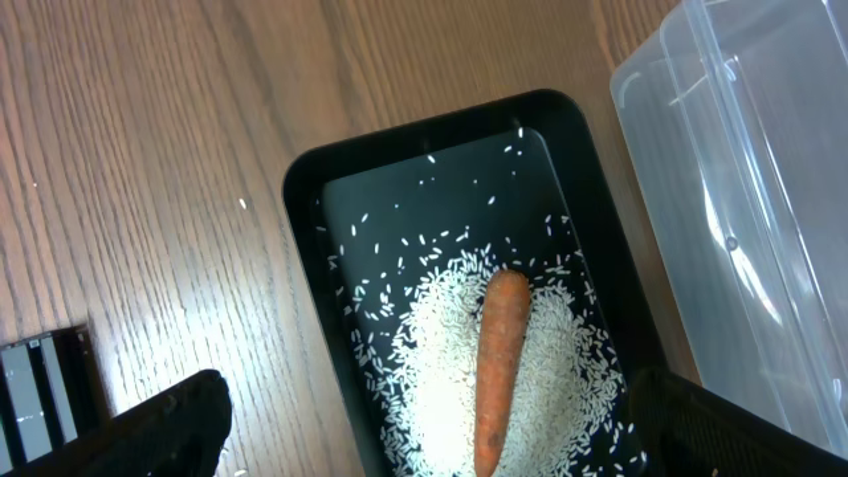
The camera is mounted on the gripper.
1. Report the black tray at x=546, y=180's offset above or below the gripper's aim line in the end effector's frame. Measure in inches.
Move 0.9 inches down.
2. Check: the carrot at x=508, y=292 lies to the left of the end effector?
Nope
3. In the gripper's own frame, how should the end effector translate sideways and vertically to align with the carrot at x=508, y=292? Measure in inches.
It's 1.9 inches right and 2.8 inches down.
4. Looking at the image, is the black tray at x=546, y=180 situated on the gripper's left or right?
Confirmed: right.
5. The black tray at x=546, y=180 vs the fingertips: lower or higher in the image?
The black tray at x=546, y=180 is higher in the image.
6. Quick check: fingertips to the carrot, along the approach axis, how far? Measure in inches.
5.8 inches or so.
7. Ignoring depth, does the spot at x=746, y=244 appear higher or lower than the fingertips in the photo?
The spot at x=746, y=244 is higher in the photo.
